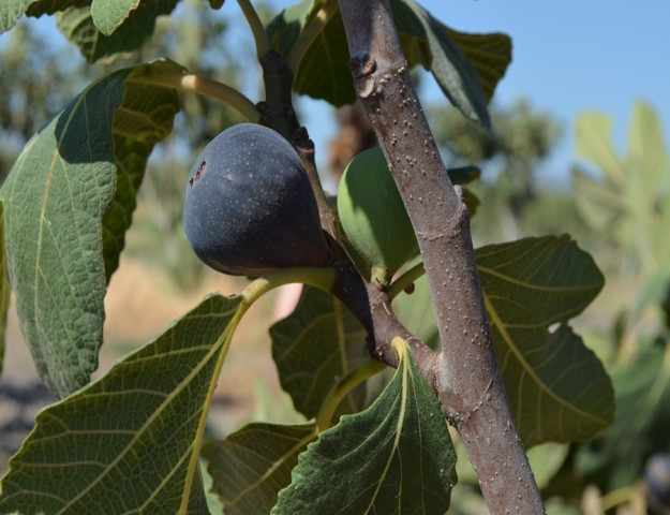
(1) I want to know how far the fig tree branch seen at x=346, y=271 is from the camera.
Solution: 36.8 cm
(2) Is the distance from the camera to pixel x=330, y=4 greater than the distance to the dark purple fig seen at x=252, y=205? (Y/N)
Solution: Y
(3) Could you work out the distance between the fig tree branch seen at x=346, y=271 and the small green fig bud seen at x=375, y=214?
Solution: 2.1 cm
